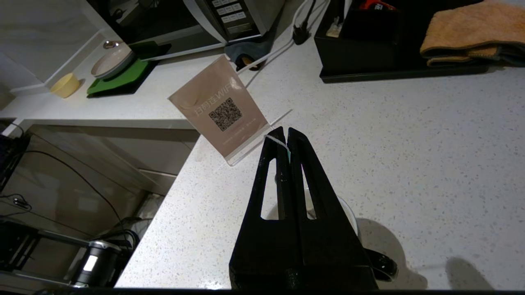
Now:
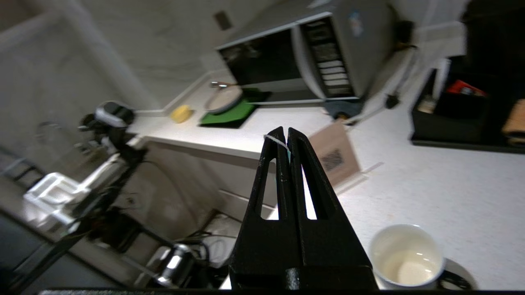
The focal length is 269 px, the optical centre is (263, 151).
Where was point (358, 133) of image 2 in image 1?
[264, 78]
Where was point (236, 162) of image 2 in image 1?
[140, 136]
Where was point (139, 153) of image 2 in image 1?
[17, 141]
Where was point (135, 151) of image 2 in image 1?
[10, 141]
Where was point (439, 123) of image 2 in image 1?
[350, 49]
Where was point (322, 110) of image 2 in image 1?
[225, 56]
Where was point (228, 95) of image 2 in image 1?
[119, 55]
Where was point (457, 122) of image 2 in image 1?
[370, 44]
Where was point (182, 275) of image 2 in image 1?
[105, 275]
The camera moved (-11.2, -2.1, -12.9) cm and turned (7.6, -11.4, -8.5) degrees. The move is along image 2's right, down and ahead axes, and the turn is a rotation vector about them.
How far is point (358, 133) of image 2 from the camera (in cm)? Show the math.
Match in image 1: (264, 78)
Lens distortion: small
With the camera's turn undone = (264, 78) rotated by (-7.6, 11.4, 8.5) degrees = (326, 119)
Parallax in x = 326 − 358 = -32 px
Pixels from centre = 326 − 263 = 63 px
Depth = (focal length × move right − pixels from centre × move ahead) / parallax = (269 × (-11.2) − 63 × (-12.9)) / (-32) = (-3012.8 − (-812.7)) / (-32) = -2200.1 / (-32) = 68.8 cm
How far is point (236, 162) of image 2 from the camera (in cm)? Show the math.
Match in image 1: (140, 136)
Lens distortion: small
With the camera's turn undone = (140, 136) rotated by (-7.6, 11.4, 8.5) degrees = (201, 159)
Parallax in x = 201 − 236 = -35 px
Pixels from centre = 201 − 263 = -62 px
Depth = (focal length × move right − pixels from centre × move ahead) / parallax = (269 × (-11.2) − (-62) × (-12.9)) / (-35) = (-3012.8 − 799.8) / (-35) = -3812.6 / (-35) = 108.9 cm
